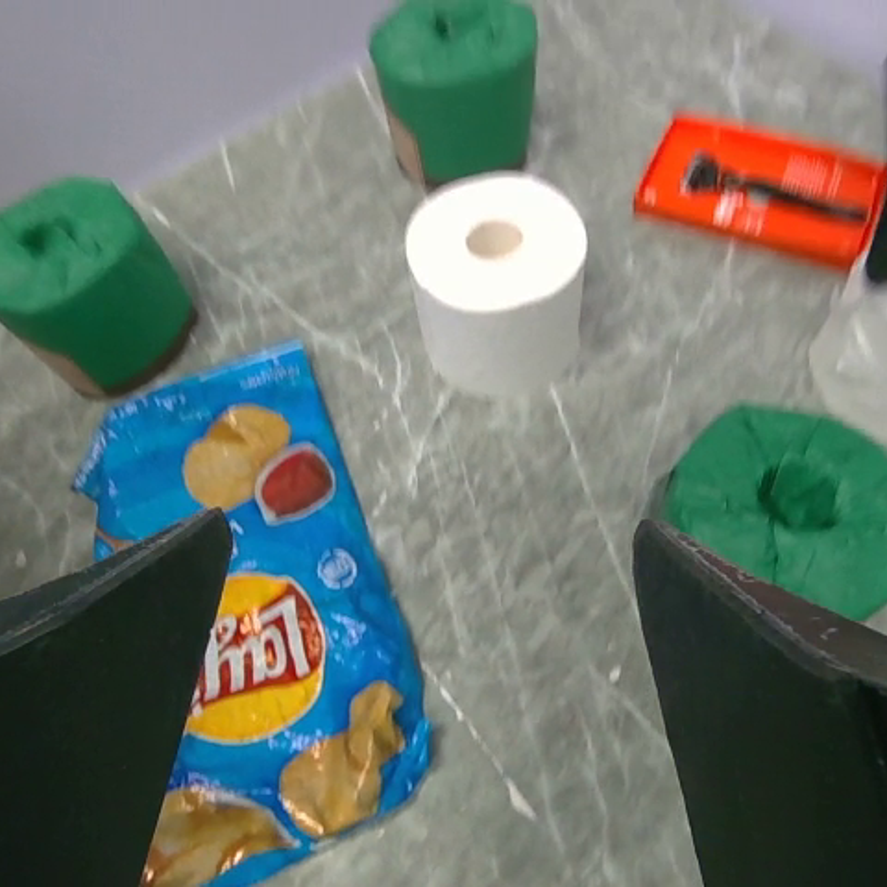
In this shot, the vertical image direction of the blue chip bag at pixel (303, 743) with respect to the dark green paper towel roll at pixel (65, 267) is down.
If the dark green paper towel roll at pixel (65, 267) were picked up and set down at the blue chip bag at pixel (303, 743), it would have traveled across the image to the right.
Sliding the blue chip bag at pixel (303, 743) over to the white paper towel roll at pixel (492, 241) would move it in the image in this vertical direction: up.
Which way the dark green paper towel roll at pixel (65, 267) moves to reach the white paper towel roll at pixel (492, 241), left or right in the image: right.
